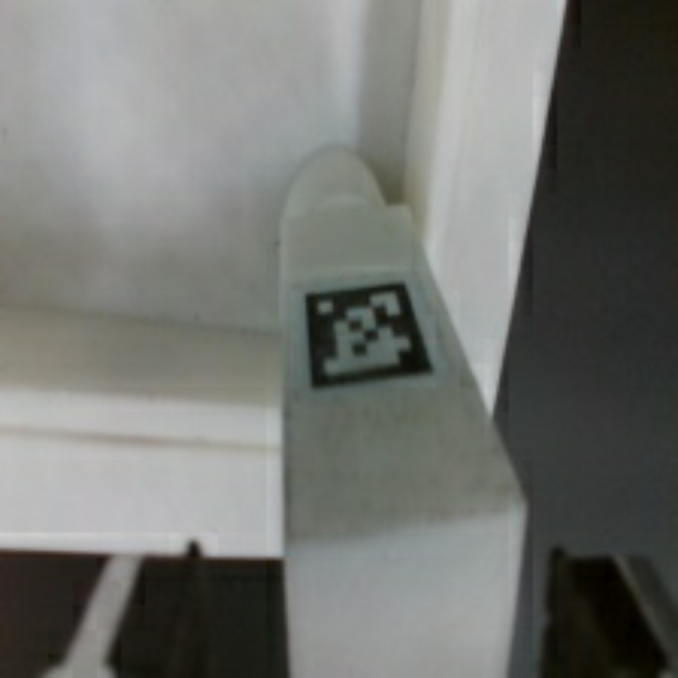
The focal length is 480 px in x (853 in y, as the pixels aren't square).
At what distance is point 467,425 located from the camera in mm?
68

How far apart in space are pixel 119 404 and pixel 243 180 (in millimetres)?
47

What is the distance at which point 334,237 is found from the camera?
0.333 ft

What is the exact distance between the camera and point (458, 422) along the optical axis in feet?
0.225

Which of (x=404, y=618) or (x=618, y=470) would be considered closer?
(x=404, y=618)

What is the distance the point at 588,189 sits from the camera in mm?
155

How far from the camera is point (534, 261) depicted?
15.9 cm

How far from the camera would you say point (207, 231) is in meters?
0.139

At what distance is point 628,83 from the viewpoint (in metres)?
0.148

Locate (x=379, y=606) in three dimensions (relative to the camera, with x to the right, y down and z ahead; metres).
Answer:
(0.005, 0.020, 0.061)

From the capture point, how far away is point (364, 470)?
0.209ft

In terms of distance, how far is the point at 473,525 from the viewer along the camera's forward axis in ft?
0.196

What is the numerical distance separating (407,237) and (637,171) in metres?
0.100

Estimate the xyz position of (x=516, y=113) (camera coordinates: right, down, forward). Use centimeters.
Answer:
(4.1, -2.9, 11.4)

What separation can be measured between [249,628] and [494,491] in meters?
0.144

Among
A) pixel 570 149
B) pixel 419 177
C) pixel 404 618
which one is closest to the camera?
pixel 404 618

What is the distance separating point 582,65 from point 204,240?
11.6 cm

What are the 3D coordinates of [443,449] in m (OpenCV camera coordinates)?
(0.014, 0.009, 0.066)

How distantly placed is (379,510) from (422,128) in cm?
7.8

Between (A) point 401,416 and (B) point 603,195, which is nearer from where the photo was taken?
(A) point 401,416

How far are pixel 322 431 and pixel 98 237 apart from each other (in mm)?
97

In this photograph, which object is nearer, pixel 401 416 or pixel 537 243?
pixel 401 416

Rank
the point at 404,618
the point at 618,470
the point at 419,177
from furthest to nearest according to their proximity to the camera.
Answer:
1. the point at 618,470
2. the point at 419,177
3. the point at 404,618
